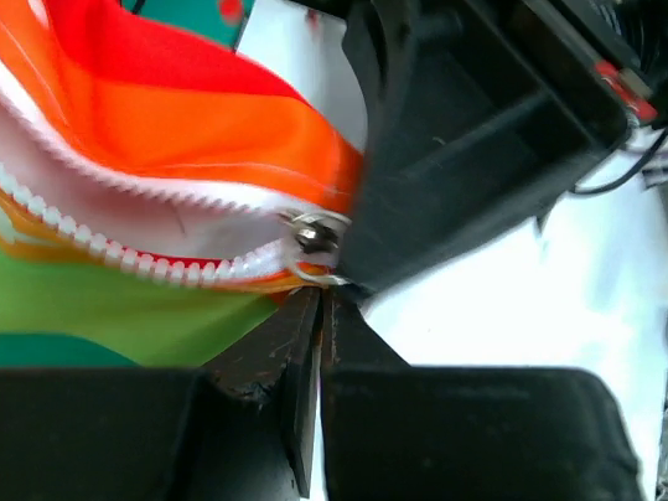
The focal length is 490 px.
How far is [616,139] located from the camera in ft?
0.422

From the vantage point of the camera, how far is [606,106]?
0.129 m

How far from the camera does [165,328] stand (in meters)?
0.137

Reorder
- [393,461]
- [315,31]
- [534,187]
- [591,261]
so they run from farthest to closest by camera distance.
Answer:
[591,261] > [315,31] > [534,187] > [393,461]

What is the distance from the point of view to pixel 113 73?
0.464ft

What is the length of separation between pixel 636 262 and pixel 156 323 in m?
0.654

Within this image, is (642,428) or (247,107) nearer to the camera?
(247,107)

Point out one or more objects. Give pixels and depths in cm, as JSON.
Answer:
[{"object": "white zipper teeth", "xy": [134, 261], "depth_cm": 12.8}]

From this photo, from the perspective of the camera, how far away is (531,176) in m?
0.135

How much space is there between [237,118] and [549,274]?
1.160 feet

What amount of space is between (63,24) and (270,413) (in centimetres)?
13.9

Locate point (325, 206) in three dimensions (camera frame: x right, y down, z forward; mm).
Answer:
(-2, -12, 131)

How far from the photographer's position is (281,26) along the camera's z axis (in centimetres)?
21.7

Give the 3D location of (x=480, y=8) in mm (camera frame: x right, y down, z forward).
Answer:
(44, -73, 143)

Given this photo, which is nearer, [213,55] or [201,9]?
[213,55]

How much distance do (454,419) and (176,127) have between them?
0.416ft

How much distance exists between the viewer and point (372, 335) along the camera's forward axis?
0.099m

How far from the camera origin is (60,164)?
0.425 feet
